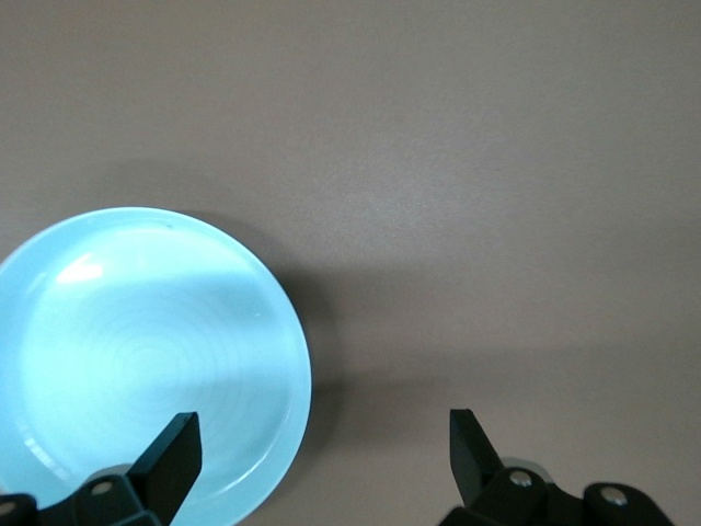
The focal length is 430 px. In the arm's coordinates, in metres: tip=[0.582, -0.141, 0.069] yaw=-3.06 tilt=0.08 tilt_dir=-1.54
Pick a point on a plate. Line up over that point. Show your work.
Plate: pixel (142, 317)
Where the gripper would land: (332, 363)
Error right in the image ≈ -0.108 m
Error up in the image ≈ 0.029 m
Image right, in the arm's axes = (cos(yaw), sin(yaw)) = (cos(-3.06), sin(-3.06)) = (-0.997, -0.082)
Image up, in the arm's axes = (-sin(yaw), cos(yaw)) = (0.082, -0.997)
Move = error right × image right + error up × image up = -0.108 × (-0.997, -0.082) + 0.029 × (0.082, -0.997) = (0.110, -0.020) m
New position = tip + move = (0.582, -0.141) + (0.110, -0.020) = (0.692, -0.161) m
Distance to move = √(0.110² + (-0.020)²) = 0.112 m
Already lined up (within 0.02 m)? 0.112 ≥ 0.02, so no
